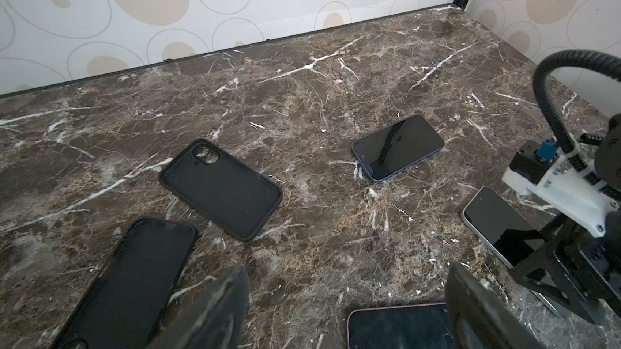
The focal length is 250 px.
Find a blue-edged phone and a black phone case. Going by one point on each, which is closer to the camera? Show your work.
Blue-edged phone: pixel (406, 142), depth ≈ 38.8 cm
Black phone case: pixel (215, 186), depth ≈ 32.1 cm
Comparison: 32.1 < 38.8
Closer to the camera: black phone case
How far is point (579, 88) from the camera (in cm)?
58.0
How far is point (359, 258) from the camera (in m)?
0.29
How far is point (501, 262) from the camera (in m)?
0.31
